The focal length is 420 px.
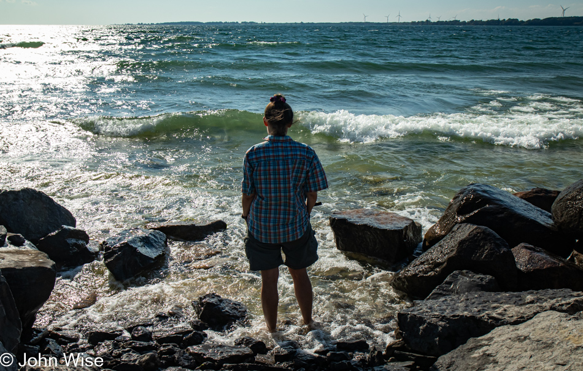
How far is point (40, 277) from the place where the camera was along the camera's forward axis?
3.47 meters

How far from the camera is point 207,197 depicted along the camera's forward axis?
7074 millimetres

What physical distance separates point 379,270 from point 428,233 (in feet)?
2.91

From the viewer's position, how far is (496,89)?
62.1ft

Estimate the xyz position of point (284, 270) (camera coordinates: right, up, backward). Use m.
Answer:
(-0.08, -0.98, -4.82)

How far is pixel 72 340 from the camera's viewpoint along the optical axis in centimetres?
336

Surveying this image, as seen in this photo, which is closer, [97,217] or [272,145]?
[272,145]

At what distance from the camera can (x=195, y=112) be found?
530 inches

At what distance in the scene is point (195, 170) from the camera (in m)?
8.65

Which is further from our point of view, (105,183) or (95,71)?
(95,71)

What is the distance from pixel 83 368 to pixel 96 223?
133 inches

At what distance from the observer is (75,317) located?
376cm

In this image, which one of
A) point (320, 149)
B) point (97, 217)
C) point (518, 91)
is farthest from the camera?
point (518, 91)

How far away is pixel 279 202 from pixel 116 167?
6510 millimetres

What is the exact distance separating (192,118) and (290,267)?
10493 mm

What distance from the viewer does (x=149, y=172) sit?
27.6 ft

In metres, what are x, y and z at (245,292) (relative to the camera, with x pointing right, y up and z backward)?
(-0.48, -1.10, -4.32)

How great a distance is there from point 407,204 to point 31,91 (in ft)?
53.0

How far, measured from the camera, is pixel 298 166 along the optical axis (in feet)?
10.2

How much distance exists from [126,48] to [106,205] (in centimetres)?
2943

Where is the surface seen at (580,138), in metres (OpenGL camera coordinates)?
(8.13, 1.31, -11.78)

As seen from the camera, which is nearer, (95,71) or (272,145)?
(272,145)

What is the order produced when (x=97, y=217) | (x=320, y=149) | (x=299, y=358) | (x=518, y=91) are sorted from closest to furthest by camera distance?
(x=299, y=358), (x=97, y=217), (x=320, y=149), (x=518, y=91)
